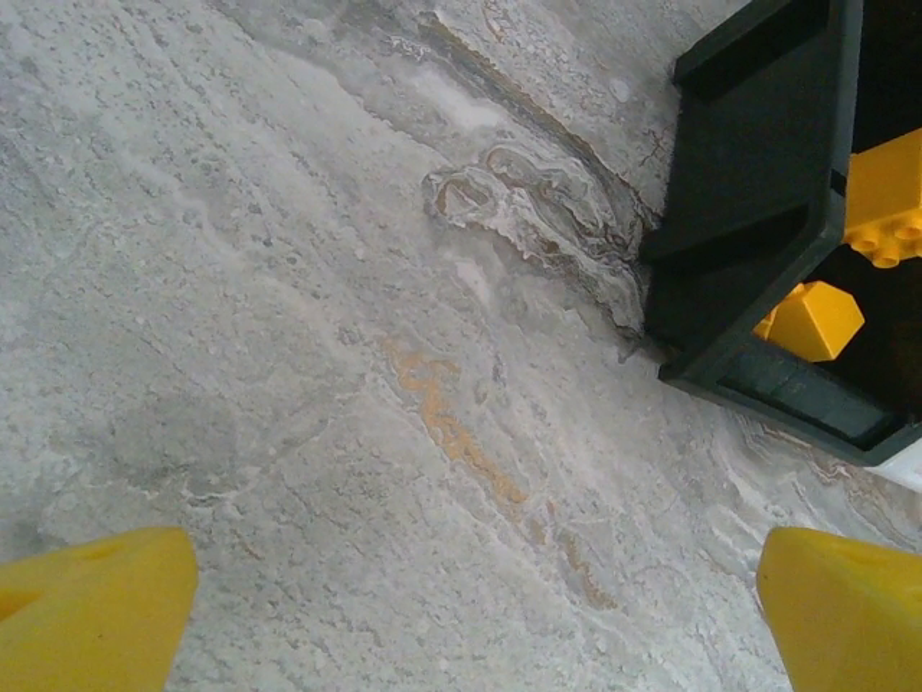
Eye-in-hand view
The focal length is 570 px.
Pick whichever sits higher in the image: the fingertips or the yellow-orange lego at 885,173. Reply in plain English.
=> In the image, the yellow-orange lego at 885,173 appears higher than the fingertips.
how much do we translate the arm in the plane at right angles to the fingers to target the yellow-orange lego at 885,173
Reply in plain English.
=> Just 16.6 cm to the right and 3.7 cm up.
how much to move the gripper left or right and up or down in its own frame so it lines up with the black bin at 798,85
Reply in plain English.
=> In the gripper's frame, pointing the fingers straight at the black bin at 798,85 calls for a shift of 10.9 cm to the right and 7.0 cm up.
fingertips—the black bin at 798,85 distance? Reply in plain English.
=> Distance is 19.1 cm.
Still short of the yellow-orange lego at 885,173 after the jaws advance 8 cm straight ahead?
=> yes
